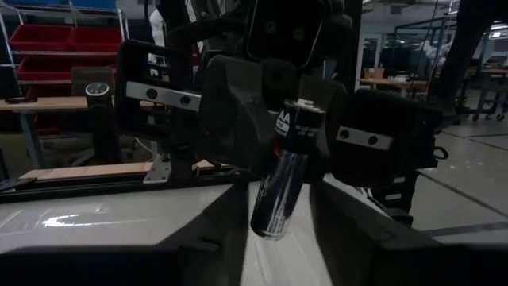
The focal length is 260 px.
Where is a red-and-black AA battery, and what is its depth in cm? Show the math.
Location: (300, 117)
Edge pixels: (266, 238), (305, 100)
Apparent size = √((305 − 266)² + (238 − 100)²) = 143 px
Actual size ≈ 5.0 cm
Distance from the camera = focal length × actual size ÷ apparent size = 260 × 5.0 ÷ 143 = 9.1 cm
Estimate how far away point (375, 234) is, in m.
0.06
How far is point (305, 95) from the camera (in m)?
0.15
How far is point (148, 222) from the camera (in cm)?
43.5
